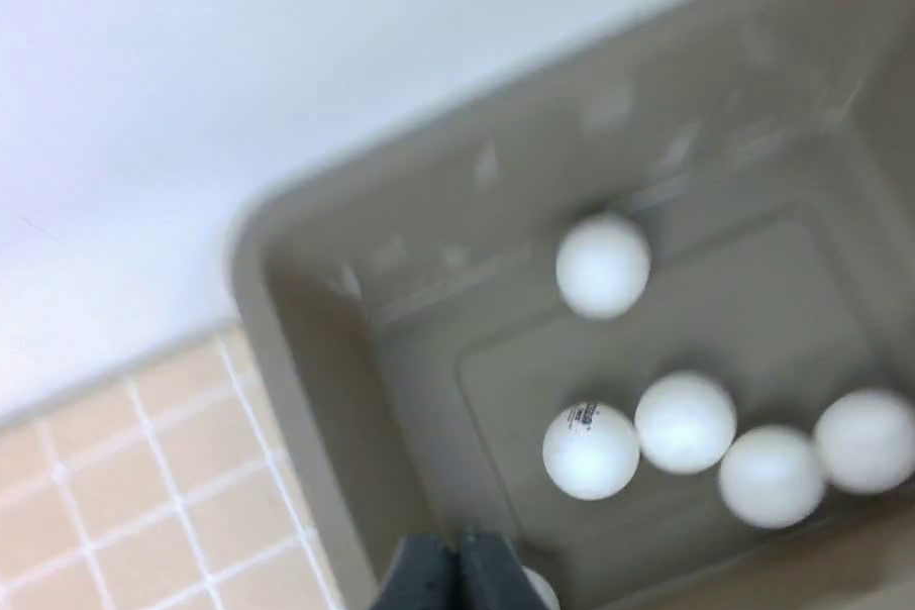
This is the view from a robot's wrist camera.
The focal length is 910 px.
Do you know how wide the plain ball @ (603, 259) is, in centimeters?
I'd estimate 4.1 cm.

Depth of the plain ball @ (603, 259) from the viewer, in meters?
Around 0.392 m.

